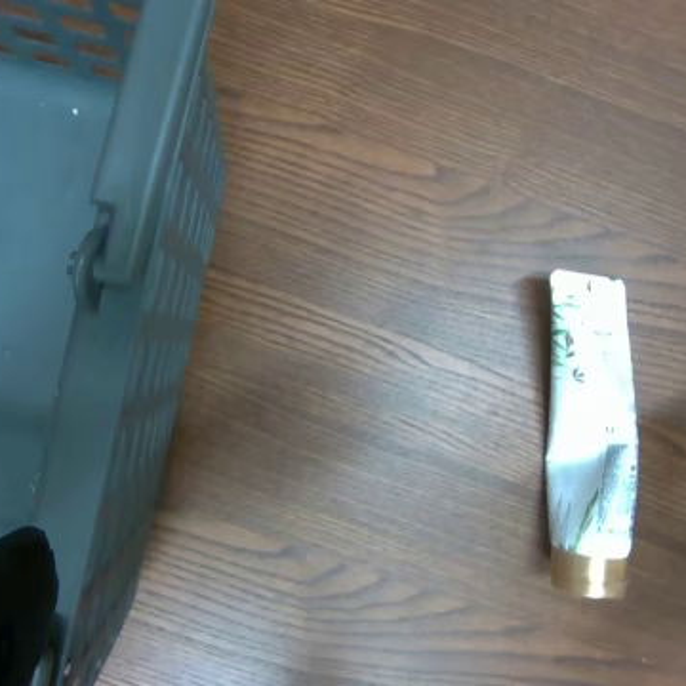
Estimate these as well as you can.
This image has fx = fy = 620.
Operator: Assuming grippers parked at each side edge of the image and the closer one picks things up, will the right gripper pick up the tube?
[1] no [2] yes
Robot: [2]
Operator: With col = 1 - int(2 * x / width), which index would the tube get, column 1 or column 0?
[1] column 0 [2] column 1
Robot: [1]
